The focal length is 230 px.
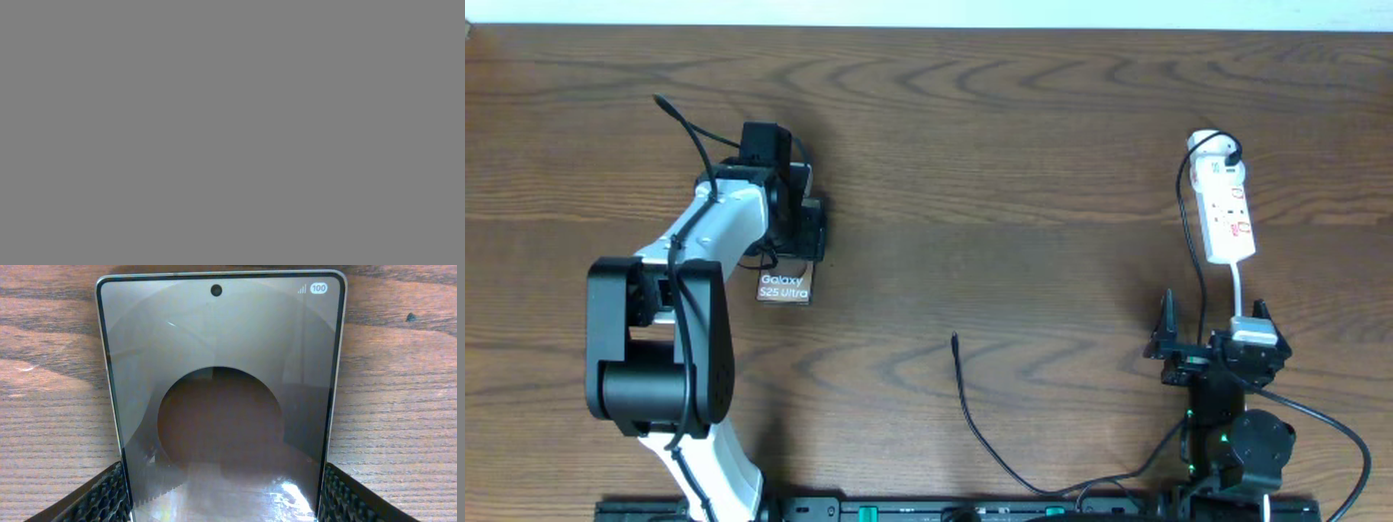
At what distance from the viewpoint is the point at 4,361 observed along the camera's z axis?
8.6 cm

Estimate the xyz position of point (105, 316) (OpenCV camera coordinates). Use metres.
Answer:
(-0.040, -0.025, 0.074)

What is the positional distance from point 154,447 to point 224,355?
0.043 meters

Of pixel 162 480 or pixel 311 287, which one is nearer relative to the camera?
pixel 311 287

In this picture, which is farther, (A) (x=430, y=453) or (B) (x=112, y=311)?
(A) (x=430, y=453)

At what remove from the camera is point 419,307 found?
0.078 meters

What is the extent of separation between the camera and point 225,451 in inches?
3.46

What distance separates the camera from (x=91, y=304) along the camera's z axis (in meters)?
0.080

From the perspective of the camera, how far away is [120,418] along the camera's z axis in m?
0.084

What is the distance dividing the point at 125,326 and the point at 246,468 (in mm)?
66

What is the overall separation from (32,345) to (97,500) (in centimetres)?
6.2

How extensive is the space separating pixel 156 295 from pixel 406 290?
3.23 inches

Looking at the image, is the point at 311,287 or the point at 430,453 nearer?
the point at 311,287

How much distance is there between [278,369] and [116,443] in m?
0.071

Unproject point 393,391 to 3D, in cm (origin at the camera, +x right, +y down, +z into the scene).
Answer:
(6.1, -0.1, 8.7)

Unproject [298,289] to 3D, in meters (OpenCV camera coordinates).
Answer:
(0.021, -0.032, 0.071)

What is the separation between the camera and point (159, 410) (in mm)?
83

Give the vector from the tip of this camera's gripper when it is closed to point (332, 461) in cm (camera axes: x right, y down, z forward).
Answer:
(4.3, -0.6, 0.0)

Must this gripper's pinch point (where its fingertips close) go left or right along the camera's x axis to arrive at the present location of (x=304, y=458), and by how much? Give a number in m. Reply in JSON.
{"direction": "right", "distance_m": 0.029}

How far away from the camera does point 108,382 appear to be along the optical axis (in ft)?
0.288

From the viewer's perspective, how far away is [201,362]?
78 mm

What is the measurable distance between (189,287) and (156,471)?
0.068 m

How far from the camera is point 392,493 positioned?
0.100 meters

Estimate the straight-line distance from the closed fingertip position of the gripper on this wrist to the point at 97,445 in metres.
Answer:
0.055
